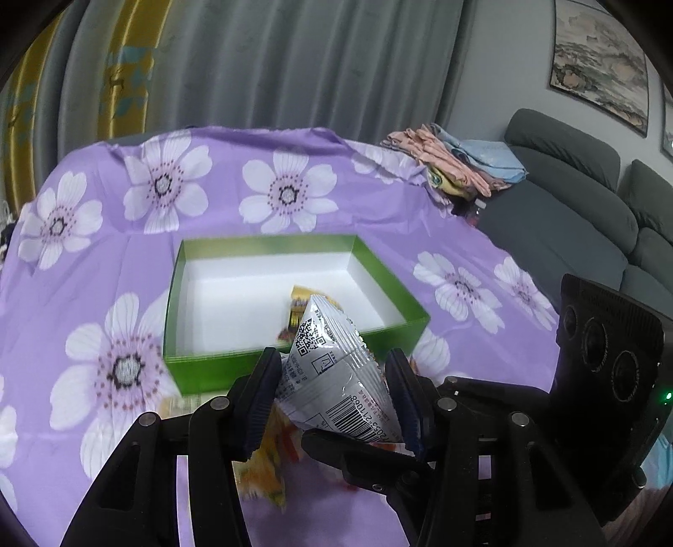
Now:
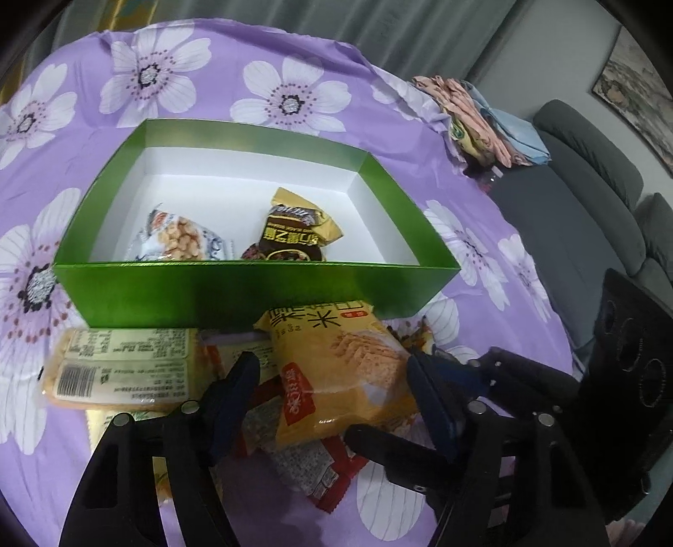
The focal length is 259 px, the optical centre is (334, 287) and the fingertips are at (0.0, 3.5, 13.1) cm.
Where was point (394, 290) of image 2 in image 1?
[386, 342]
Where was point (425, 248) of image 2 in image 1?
[406, 307]
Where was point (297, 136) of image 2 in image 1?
[298, 237]
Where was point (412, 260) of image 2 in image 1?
[400, 318]
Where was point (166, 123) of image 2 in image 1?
[199, 243]
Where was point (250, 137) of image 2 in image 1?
[263, 244]
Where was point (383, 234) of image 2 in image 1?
[378, 300]
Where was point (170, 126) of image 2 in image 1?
[202, 244]
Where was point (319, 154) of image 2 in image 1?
[318, 246]
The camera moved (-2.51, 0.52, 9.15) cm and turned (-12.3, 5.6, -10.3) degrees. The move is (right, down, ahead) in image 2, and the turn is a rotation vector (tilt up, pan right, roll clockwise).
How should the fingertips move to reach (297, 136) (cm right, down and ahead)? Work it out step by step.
Same point in image 1: (298, 237)
Lens distortion: too large to triangulate
Depth ≈ 24.8 cm
Right of the camera ≈ -4.0 cm
Down from the camera ≈ -16.5 cm
Offset = (right, down, depth) − fingertips = (-4.0, -16.5, 24.8) − (0.0, 3.5, 13.1) = (-4.0, -20.0, 11.7) cm
Between the fingers? no
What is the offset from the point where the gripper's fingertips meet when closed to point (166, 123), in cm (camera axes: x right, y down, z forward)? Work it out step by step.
Same point in image 1: (199, 243)
Lens distortion: too large to triangulate
Depth ≈ 17.9 cm
Right of the camera ≈ -16.7 cm
Down from the camera ≈ -16.2 cm
Offset = (right, down, depth) − fingertips = (-16.7, -16.2, 17.9) − (0.0, 3.5, 13.1) = (-16.7, -19.7, 4.8) cm
Between the fingers? no
